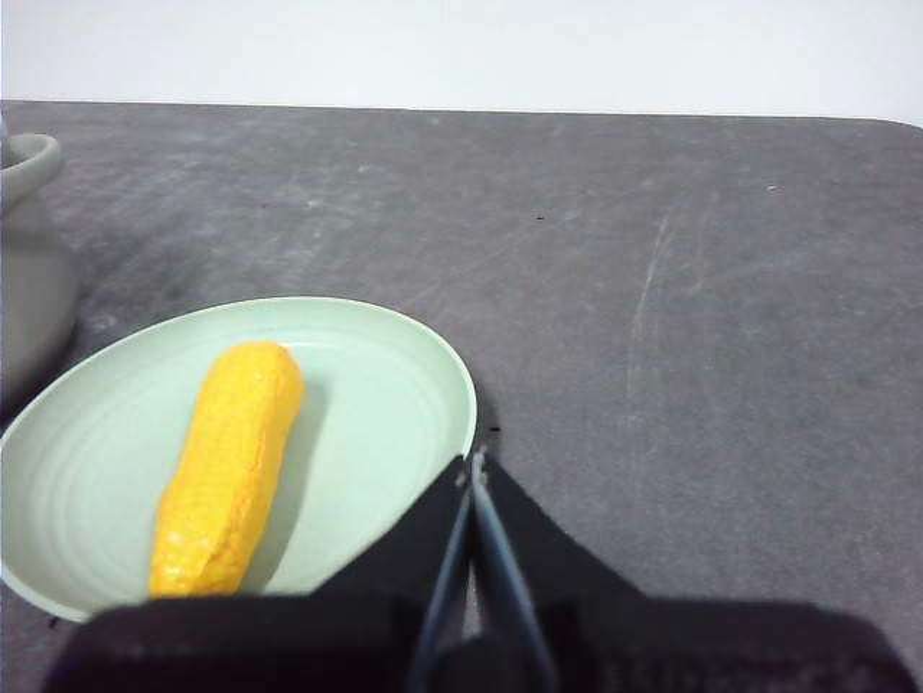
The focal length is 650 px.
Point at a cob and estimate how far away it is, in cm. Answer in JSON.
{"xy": [228, 465], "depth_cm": 24.4}
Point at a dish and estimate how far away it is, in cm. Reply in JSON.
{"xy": [391, 381], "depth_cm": 32.8}
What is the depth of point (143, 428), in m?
0.307
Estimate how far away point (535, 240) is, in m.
0.472
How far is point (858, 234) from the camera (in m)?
0.466
